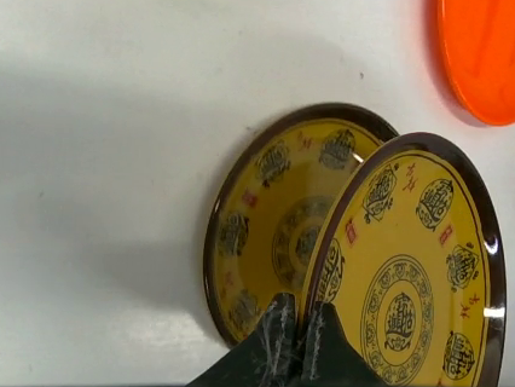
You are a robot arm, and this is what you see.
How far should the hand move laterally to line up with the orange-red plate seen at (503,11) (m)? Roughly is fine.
From here, 0.13 meters to the right.
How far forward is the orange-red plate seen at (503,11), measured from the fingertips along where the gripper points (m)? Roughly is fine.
Estimated 0.25 meters.
